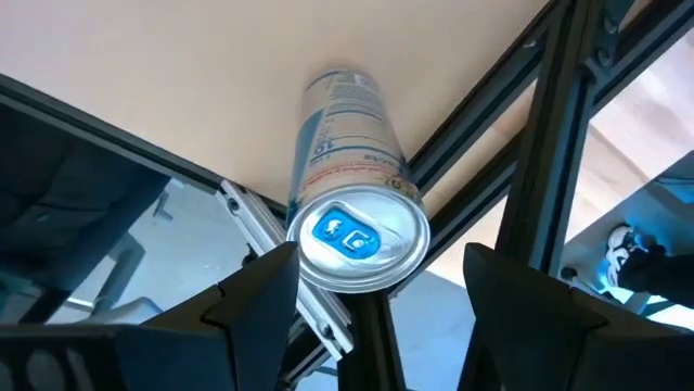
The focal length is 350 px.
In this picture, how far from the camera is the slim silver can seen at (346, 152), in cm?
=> 13.3 cm
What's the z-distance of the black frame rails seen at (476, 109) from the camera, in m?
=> 0.224 m
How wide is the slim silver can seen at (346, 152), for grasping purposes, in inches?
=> 1.8 in
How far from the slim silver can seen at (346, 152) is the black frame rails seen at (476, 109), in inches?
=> 5.1 in
